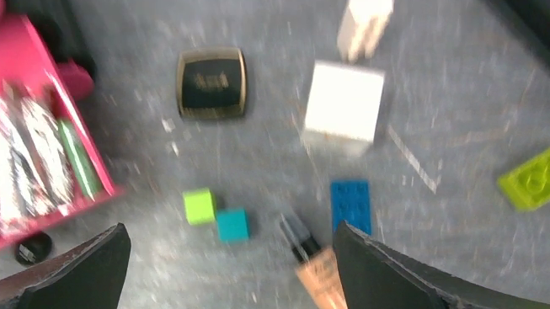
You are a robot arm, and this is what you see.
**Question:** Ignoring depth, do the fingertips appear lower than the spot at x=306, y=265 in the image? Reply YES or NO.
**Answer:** NO

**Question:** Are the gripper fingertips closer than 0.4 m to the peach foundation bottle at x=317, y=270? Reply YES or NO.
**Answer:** YES

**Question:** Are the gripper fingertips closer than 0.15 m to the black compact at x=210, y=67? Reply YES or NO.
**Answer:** NO

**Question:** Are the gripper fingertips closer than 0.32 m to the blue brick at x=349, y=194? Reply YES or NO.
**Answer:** YES

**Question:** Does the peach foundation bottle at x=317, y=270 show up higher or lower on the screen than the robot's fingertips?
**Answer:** lower

